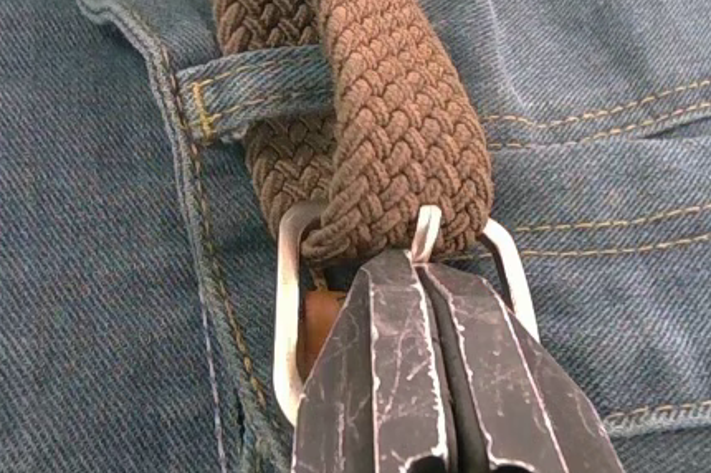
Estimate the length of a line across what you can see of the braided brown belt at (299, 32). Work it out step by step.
True span ~ 3.5 cm
Edge pixels: (222, 49), (419, 8)
Apparent span = sqrt((419 - 222)**2 + (49 - 8)**2) = 201 px
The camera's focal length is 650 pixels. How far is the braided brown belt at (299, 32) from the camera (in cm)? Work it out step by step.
Distance = focal length * true span / apparent span = 650 * 3.5 / 201 = 11.3 cm
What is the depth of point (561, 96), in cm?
14.9
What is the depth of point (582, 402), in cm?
6.5
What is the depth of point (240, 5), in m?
0.114
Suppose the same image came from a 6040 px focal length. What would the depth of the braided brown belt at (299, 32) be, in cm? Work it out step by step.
Distance = focal length * true span / apparent span = 6040 * 3.5 / 201 = 105.2 cm
